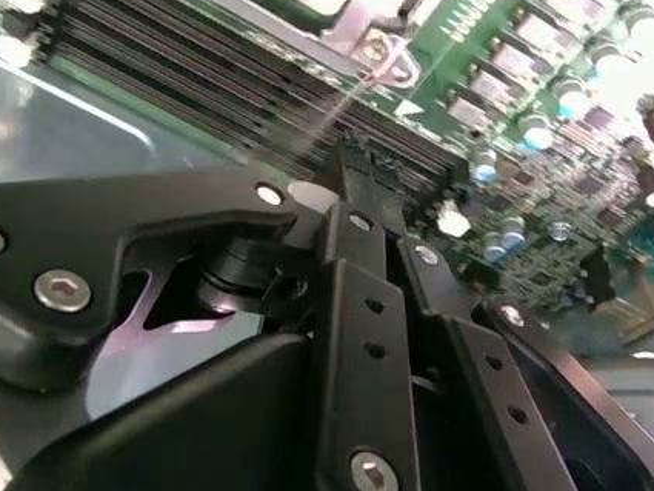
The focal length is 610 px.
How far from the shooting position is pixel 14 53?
6.96 inches

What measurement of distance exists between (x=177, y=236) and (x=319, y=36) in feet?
0.339

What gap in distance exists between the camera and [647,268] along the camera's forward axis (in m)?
0.218

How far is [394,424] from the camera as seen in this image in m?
0.072

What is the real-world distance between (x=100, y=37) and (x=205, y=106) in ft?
0.128

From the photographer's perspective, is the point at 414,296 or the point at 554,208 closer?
the point at 414,296

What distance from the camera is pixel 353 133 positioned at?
20.1 centimetres

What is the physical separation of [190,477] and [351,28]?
138mm

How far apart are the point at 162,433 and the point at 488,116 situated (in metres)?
0.156

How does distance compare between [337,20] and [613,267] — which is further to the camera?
[613,267]

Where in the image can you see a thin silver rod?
(333,108)

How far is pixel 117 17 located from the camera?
0.181m

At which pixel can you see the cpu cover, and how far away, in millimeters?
(280, 8), 170 millimeters

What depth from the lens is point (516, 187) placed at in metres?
0.210

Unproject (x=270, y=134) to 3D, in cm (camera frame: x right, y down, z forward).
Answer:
(-1.9, -3.8, 20.6)

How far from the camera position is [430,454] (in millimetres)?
81

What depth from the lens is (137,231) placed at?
86mm

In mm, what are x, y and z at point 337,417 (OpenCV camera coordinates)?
(1, 19, 68)

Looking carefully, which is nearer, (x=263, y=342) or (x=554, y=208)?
(x=263, y=342)
